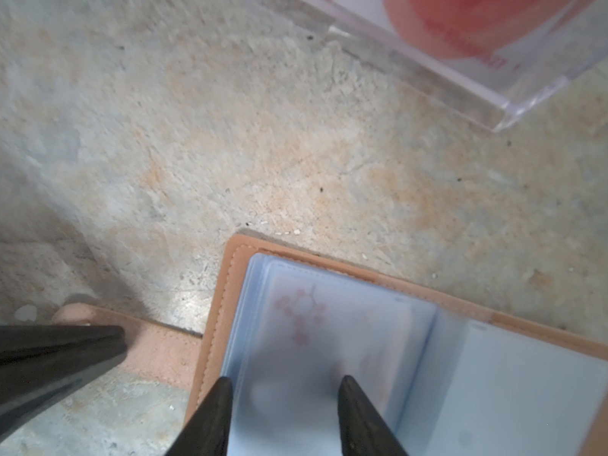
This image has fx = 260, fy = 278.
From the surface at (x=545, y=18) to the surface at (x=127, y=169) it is 13.6 centimeters.
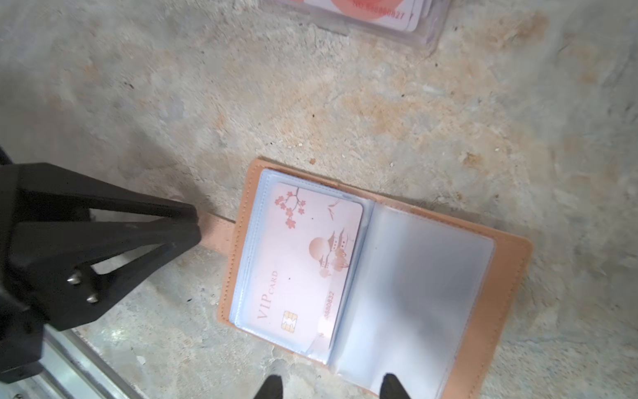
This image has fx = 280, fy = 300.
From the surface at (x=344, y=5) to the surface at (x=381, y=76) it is 3.8 centimeters.
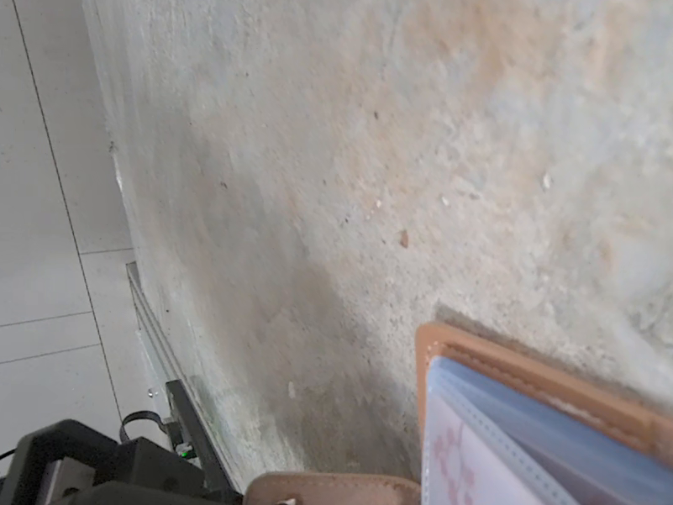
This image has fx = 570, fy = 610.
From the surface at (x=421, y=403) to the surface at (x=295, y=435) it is 11.8 centimeters.
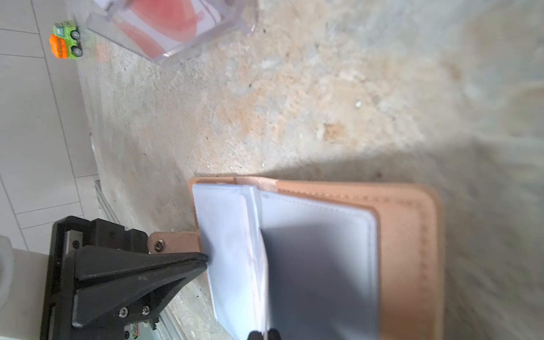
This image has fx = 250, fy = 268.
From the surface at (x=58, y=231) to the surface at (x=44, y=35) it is 53.0 centimeters.
